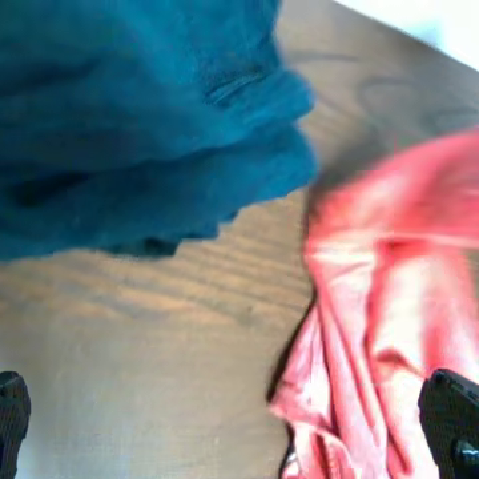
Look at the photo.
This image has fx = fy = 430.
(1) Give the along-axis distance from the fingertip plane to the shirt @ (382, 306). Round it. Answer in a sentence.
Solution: The axial distance from the jaws to the shirt @ (382, 306) is 25 centimeters.
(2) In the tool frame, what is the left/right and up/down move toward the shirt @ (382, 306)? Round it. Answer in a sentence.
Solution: To line the gripper up with the shirt @ (382, 306) in its own frame, it should move 14 centimeters right and 15 centimeters down.
